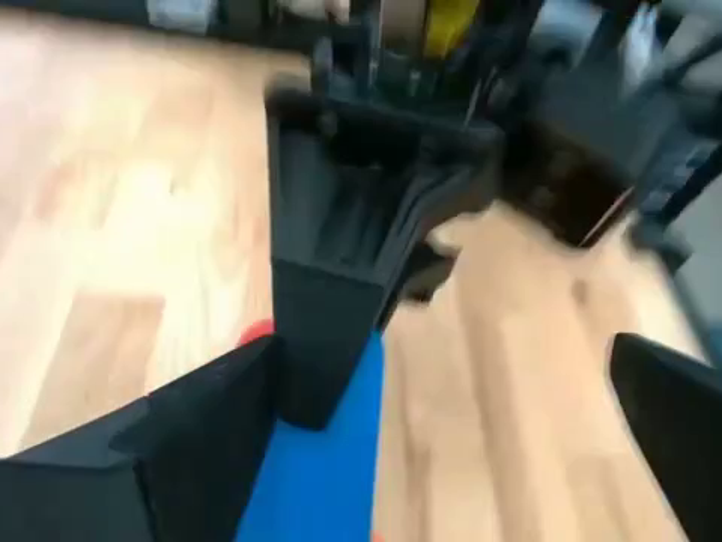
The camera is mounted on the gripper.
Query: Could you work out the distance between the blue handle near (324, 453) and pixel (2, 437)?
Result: 21.5 centimetres
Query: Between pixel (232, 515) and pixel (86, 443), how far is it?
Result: 3.2 centimetres
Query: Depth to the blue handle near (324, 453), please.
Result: 11.2 centimetres
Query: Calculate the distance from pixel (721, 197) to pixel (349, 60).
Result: 228.5 centimetres
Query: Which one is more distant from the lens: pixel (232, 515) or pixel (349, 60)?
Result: pixel (349, 60)
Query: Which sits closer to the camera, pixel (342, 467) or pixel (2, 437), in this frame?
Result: pixel (342, 467)
